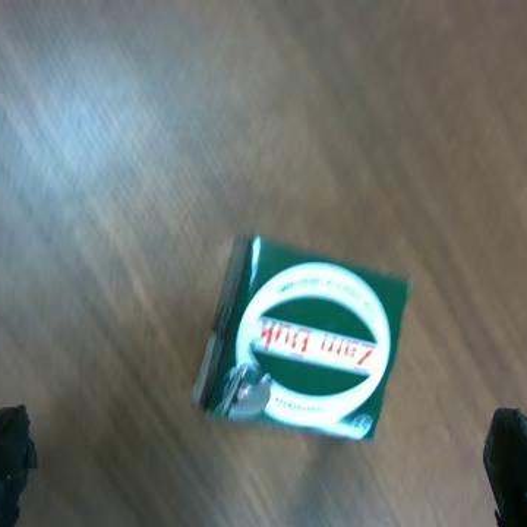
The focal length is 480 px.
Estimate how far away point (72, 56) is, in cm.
16.9
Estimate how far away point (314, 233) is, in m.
0.20
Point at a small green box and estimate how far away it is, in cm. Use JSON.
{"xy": [300, 352], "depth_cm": 16.8}
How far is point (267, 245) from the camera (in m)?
0.17
